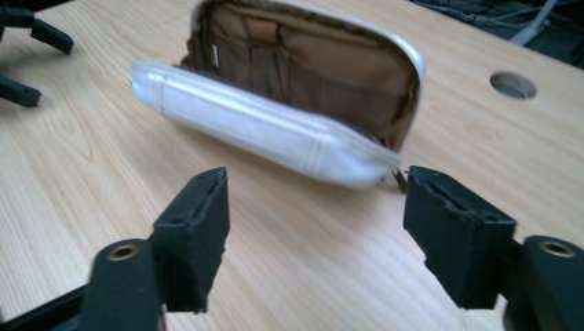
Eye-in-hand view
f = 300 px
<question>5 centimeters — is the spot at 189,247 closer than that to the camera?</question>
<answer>No.</answer>
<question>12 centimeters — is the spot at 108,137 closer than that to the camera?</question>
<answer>No.</answer>
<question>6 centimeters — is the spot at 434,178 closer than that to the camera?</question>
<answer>No.</answer>
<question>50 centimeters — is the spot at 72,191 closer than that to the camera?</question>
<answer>Yes.</answer>
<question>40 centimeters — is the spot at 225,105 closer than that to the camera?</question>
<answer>Yes.</answer>
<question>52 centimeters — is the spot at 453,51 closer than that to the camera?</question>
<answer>Yes.</answer>
